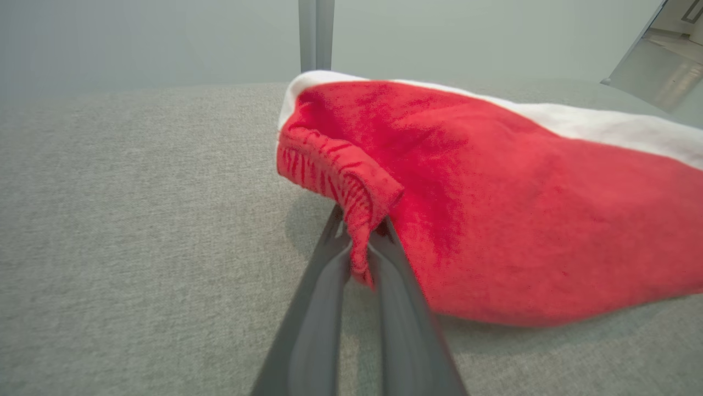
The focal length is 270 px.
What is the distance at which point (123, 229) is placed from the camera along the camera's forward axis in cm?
13.3

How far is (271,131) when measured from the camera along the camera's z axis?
0.671ft

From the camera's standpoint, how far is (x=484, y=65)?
2.254 feet

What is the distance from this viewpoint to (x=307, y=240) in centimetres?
14.0

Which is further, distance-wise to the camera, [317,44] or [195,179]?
[317,44]

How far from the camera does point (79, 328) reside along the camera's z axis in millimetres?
101

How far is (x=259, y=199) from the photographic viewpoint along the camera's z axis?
0.508 feet

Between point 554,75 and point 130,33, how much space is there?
1.039m

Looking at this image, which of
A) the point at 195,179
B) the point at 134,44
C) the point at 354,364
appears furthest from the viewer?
the point at 134,44

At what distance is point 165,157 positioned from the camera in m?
0.173

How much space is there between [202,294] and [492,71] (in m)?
0.819

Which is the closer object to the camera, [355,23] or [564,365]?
[564,365]

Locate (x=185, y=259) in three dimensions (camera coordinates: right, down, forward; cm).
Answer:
(-7.8, 3.3, 12.5)

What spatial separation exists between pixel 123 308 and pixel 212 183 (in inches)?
2.96

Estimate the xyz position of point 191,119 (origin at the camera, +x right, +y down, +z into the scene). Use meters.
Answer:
(-0.125, -0.055, 0.209)

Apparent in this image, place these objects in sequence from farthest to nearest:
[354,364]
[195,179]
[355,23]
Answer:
[355,23]
[195,179]
[354,364]

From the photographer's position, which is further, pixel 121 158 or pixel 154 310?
pixel 121 158

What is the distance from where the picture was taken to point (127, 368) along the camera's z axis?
95mm

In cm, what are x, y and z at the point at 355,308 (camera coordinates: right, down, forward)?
(0.2, 5.2, 11.8)

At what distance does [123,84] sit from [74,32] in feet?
0.329

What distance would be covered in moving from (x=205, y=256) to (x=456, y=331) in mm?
121

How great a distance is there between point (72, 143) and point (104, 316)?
0.465 feet

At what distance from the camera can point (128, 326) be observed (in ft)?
0.340
